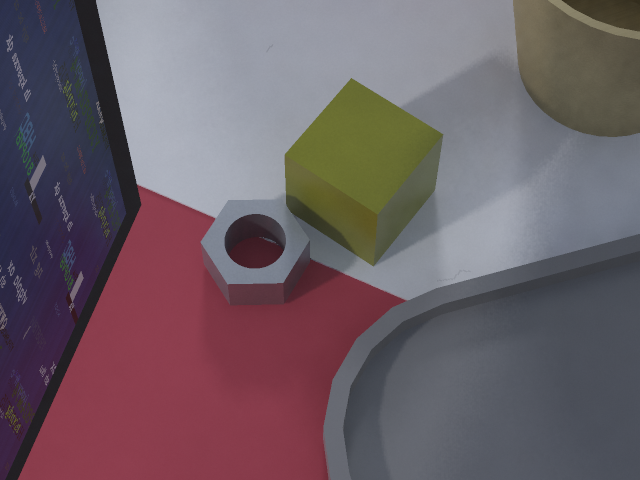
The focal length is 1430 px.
Query: how far is it the nut @ 250,225 to the spot at 140,140
Result: Around 5.8 centimetres.
Query: How far from the camera would you say the block @ 362,171 is?
Result: Around 47.2 centimetres.
Query: what is distance of the spot at 517,238 to the camera
Result: Somewhere near 50.4 centimetres.
Query: How far into the scene is the spot at 209,235, counting from the camera?
Result: I'd estimate 48.5 centimetres.
Query: camera-to-spot at 502,387 minus camera-to-spot at 60,365?
Result: 10.7 centimetres, approximately.
